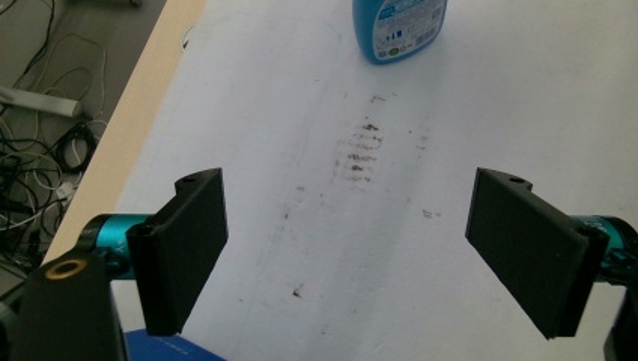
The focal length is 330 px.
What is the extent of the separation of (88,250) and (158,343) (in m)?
0.292

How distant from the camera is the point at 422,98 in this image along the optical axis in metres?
0.334

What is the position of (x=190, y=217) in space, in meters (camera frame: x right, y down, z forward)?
(-0.032, 0.009, 0.081)

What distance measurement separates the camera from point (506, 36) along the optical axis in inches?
13.01

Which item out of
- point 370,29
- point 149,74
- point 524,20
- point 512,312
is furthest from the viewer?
point 149,74

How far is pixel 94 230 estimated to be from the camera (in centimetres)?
7.6

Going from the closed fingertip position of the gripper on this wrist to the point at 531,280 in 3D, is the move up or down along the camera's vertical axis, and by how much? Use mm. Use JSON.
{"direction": "down", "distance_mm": 18}

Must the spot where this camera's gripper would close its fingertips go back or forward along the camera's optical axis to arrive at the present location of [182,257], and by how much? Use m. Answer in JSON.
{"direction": "back", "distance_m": 0.037}

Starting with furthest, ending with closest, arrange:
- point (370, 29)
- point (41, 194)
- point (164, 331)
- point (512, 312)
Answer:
point (41, 194) > point (370, 29) > point (512, 312) > point (164, 331)

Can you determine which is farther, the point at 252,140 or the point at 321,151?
the point at 252,140

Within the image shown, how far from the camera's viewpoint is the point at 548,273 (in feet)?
0.248

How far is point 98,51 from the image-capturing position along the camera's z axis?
1.375m

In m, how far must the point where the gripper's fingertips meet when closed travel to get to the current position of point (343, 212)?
0.211

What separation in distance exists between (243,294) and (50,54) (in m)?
1.708

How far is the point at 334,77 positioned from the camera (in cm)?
36.3

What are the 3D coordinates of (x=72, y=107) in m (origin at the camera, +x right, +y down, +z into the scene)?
(-0.949, -0.282, 1.248)

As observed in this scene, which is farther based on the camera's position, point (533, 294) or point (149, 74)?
point (149, 74)

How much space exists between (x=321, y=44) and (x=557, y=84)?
9.61 inches

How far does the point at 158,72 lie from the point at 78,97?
1.191m

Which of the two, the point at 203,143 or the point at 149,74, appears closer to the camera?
the point at 203,143

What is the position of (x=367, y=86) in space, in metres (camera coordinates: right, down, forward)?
(0.052, -0.101, 0.351)

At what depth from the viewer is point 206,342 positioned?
0.320 m

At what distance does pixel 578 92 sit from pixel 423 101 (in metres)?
0.139

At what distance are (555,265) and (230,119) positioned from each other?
0.356 metres

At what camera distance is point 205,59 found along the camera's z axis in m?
0.411

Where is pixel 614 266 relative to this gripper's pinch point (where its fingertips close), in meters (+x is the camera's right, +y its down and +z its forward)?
(0.055, 0.011, -0.043)

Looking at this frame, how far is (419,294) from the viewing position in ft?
0.948
